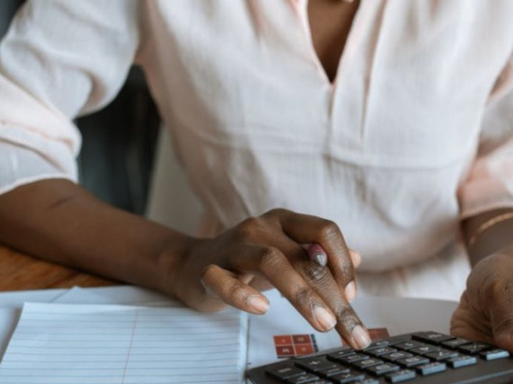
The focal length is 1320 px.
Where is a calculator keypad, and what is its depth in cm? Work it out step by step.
Location: (382, 364)
Opposite edges: (268, 374), (506, 351)
Size in pixels = sqrt((506 - 268)^2 + (374 - 351)^2) = 239 px
Real size ≈ 12.3 cm
Distance = focal length * real size / size in pixels = 1320 * 12.3 / 239 = 67.9 cm
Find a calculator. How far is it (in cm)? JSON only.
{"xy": [412, 382], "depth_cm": 65.6}
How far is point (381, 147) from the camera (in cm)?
94.5
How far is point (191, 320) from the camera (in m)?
0.793
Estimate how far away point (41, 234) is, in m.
0.895
